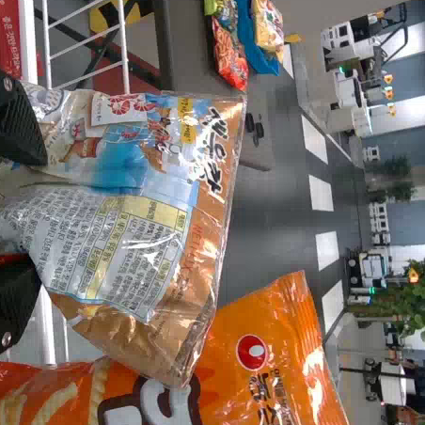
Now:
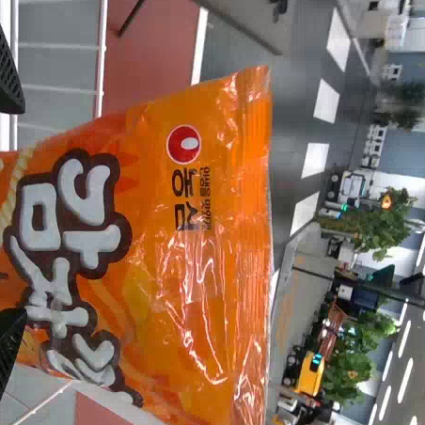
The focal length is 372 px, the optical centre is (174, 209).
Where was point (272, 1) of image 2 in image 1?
[249, 130]
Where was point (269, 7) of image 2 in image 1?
[248, 136]
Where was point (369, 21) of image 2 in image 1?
[335, 118]
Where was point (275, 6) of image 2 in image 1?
[252, 134]
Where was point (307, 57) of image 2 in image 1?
[291, 159]
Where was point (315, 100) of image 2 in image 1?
[309, 194]
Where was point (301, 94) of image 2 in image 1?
[294, 192]
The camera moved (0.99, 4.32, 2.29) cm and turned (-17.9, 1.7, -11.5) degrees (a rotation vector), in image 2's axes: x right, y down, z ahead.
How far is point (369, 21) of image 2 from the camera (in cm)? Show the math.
In image 1: (335, 118)
Lens distortion: small
With the camera's turn undone = (335, 118) rotated by (17.9, -1.7, 11.5) degrees = (370, 22)
Disparity in x = 370 - 369 = 1 px, too small to triangulate
Estimated depth ~ 604.6 cm
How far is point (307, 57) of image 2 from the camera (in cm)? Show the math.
In image 1: (291, 159)
Lens distortion: small
With the camera's turn undone = (291, 159) rotated by (17.9, -1.7, 11.5) degrees = (309, 60)
Disparity in y = 60 - 57 = 3 px, too small to triangulate
Estimated depth ~ 452.4 cm
